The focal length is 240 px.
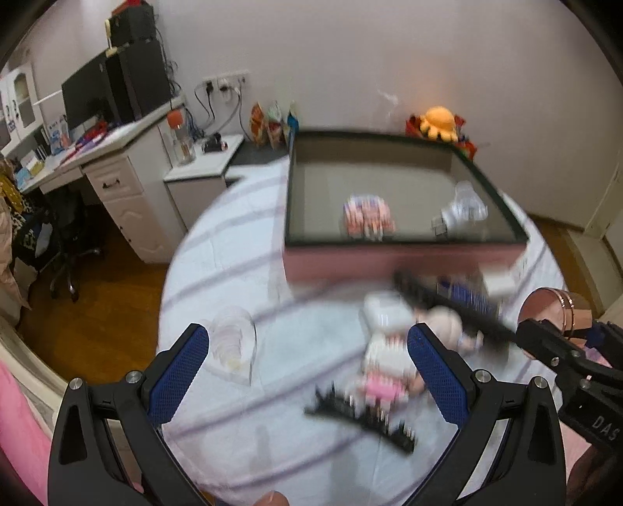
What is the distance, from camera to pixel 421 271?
0.218m

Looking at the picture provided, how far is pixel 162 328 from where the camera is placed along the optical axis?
19.9 centimetres

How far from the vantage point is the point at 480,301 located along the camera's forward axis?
7.63 inches

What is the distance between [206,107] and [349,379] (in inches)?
51.15

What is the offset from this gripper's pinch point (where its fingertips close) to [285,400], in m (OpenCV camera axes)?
(-0.015, 0.076, 0.029)

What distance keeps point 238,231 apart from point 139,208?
87.2cm

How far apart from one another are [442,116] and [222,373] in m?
1.167

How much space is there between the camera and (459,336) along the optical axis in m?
0.159

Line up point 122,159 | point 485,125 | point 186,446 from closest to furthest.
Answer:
point 186,446 < point 122,159 < point 485,125

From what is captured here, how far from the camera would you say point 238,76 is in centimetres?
86.9

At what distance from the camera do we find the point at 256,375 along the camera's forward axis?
0.173m

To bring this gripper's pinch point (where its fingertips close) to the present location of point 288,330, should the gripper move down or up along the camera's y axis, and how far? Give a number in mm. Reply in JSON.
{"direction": "down", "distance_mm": 29}

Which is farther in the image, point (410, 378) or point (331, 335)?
point (331, 335)

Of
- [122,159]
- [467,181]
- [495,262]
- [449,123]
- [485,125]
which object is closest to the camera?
[495,262]

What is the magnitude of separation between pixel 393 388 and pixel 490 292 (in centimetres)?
14.7

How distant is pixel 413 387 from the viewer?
15.2 cm

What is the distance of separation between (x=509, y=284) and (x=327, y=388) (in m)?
0.224

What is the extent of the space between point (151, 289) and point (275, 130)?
100.4 cm

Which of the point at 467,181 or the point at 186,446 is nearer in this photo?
the point at 186,446

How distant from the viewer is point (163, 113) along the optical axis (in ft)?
2.624

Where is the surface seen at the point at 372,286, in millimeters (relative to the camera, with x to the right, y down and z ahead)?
(64, 29, 225)

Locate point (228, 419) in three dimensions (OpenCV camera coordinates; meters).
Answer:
(-0.060, 0.127, 0.148)

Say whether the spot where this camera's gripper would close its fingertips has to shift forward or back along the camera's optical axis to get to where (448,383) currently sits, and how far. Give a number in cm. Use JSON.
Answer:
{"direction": "back", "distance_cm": 6.4}

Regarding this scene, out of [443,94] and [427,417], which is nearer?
[427,417]

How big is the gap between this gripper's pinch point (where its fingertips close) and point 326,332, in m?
0.075

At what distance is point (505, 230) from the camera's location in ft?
0.749

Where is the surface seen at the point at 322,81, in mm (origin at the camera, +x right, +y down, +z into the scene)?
(79, -803, 893)
